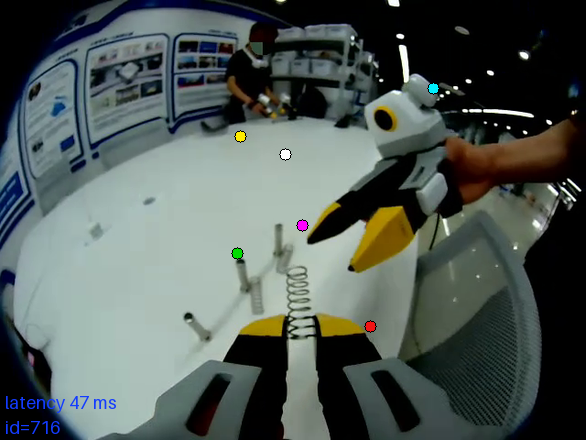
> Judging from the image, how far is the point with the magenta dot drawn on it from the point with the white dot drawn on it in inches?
About 16.2 inches apart.
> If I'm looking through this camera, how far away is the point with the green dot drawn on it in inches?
Somewhere near 11.8 inches.
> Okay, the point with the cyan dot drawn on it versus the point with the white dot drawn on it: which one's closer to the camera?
I'd say the point with the cyan dot drawn on it.
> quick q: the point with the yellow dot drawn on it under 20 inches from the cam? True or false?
False
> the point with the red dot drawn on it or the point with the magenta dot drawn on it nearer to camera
Should be the point with the red dot drawn on it.
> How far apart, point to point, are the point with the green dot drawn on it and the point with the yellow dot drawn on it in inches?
About 31.8 inches.
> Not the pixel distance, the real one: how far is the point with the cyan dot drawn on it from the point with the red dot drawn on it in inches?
About 11.2 inches apart.
